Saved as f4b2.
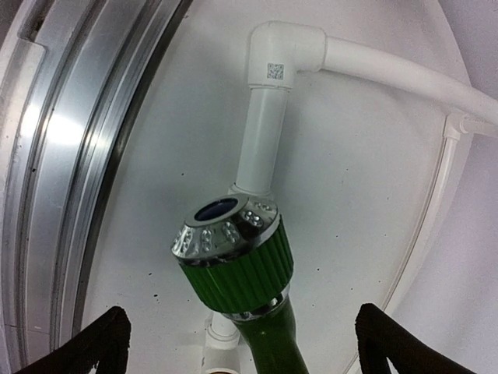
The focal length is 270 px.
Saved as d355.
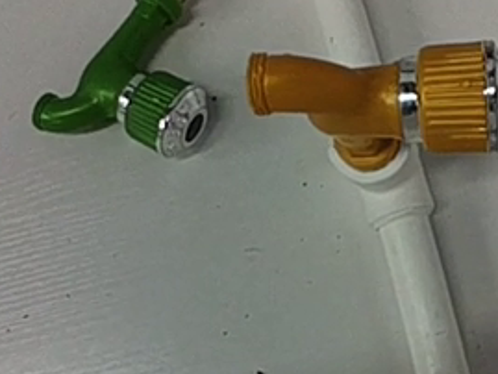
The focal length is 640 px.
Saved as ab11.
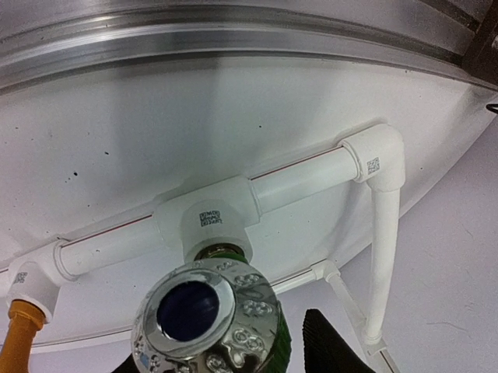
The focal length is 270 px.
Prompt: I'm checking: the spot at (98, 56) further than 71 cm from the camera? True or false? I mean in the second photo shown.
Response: false

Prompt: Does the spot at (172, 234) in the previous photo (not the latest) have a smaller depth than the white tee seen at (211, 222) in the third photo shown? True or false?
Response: false

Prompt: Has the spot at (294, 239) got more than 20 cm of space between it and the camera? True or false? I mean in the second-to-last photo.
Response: true

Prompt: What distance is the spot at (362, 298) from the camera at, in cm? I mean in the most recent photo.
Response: 69.2

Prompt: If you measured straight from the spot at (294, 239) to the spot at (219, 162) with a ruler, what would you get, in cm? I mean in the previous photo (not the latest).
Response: 5.7

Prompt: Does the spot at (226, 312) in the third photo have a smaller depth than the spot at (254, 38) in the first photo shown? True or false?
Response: true

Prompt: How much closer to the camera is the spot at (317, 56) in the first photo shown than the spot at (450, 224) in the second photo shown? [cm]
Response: 16.8

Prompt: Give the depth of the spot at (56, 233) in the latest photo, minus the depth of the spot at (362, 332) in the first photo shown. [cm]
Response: 7.9

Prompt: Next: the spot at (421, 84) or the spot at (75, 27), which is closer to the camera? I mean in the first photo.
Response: spot at (75, 27)

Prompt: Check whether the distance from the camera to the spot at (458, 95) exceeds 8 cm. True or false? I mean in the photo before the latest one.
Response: true

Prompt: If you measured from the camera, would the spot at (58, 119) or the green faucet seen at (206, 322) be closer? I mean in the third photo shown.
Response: green faucet seen at (206, 322)

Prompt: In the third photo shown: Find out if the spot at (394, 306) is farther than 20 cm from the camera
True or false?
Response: true

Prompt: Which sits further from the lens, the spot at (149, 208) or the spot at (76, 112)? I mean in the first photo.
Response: spot at (149, 208)

